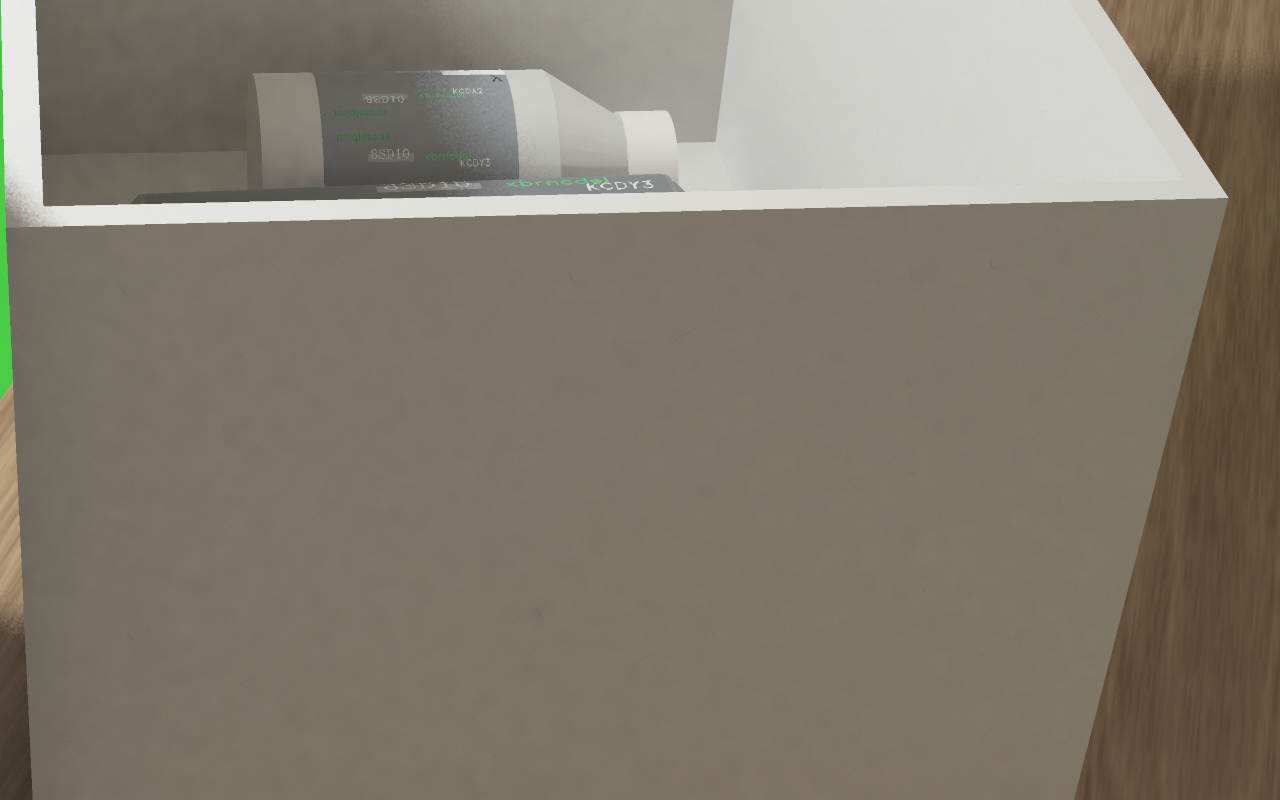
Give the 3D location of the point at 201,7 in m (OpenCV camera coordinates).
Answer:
(-0.116, -0.104, 0.737)

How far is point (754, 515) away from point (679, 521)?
1.3cm

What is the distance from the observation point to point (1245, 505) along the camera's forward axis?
68.2cm

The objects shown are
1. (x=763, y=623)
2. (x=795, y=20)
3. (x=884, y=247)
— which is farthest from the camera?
(x=795, y=20)

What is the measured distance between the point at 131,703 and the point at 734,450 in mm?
114

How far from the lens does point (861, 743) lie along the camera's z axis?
20.76 inches

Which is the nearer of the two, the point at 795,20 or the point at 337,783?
the point at 337,783

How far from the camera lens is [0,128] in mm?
770

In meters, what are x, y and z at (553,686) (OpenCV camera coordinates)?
(-0.016, 0.052, 0.503)

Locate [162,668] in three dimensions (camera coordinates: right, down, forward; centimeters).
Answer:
(-8.3, 4.7, 48.3)

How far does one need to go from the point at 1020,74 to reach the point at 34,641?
0.22 metres

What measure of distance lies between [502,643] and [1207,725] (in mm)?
194

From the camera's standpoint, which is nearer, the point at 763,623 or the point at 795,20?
the point at 763,623

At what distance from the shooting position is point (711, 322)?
461 millimetres

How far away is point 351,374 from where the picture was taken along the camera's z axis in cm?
45.3

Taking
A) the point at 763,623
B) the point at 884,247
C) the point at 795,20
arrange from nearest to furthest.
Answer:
the point at 884,247, the point at 763,623, the point at 795,20

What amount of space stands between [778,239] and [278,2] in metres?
0.32

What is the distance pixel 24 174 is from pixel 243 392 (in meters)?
0.05

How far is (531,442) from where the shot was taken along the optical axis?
0.47 metres

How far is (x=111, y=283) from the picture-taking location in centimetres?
43.4

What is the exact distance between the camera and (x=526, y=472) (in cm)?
47.2

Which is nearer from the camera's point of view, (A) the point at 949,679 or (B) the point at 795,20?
(A) the point at 949,679

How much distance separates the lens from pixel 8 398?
2.198ft
